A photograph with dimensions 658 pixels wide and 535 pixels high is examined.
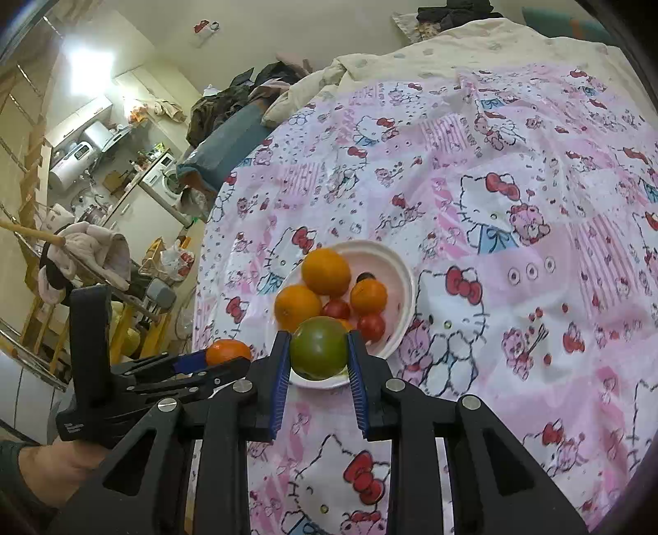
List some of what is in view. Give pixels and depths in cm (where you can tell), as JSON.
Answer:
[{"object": "cream quilt", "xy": [473, 45]}, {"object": "green tomato", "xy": [319, 348], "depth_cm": 11.3}]

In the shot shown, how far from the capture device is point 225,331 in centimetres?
36.4

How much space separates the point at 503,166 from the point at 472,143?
81 millimetres

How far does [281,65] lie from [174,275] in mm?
1709

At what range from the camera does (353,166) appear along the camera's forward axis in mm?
433

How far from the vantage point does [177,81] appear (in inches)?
88.53

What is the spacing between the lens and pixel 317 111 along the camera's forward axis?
63.6 cm

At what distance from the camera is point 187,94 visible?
2.390m

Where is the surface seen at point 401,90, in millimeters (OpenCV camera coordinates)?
(224, -495, 527)

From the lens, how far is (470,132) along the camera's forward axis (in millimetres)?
322

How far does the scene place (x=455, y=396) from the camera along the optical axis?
178 mm

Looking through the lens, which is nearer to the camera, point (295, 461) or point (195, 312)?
point (295, 461)

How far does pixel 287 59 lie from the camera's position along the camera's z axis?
973 millimetres

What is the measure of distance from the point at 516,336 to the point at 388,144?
0.410 m

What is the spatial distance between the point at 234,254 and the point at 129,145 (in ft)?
10.094

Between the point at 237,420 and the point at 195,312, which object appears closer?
the point at 237,420

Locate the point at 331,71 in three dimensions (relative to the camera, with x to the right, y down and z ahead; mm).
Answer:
(50, -782, 752)

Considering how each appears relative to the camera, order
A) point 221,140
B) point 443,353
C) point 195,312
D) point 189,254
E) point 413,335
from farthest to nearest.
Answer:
point 189,254 > point 221,140 > point 195,312 > point 413,335 > point 443,353
